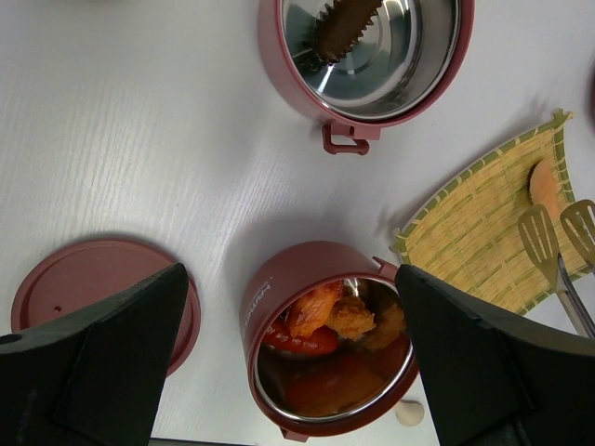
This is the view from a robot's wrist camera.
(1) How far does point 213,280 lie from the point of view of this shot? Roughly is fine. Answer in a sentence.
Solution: The camera sees point 213,280 at a depth of 13in.
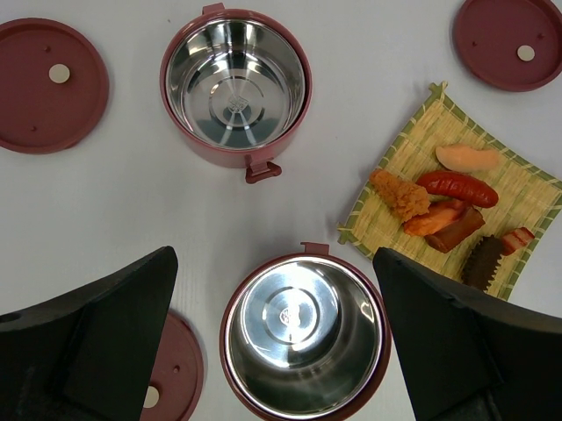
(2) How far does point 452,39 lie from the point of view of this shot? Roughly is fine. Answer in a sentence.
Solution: The camera sees point 452,39 at a depth of 17in.
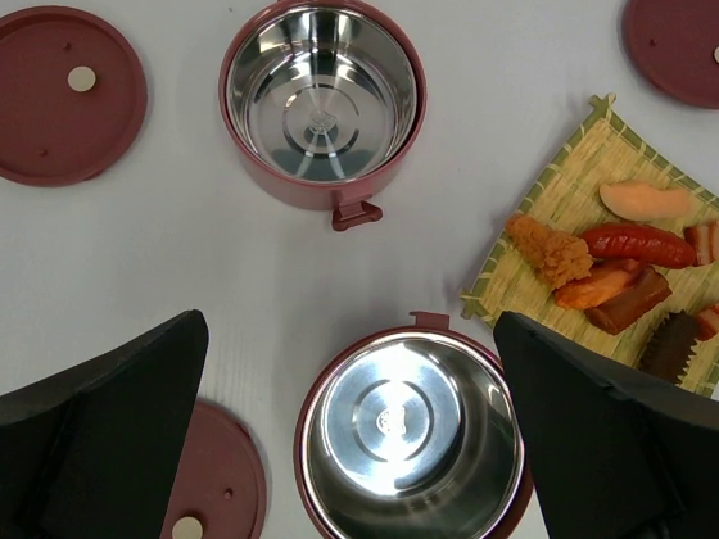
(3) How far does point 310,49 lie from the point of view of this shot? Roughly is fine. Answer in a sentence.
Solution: The camera sees point 310,49 at a depth of 15in.
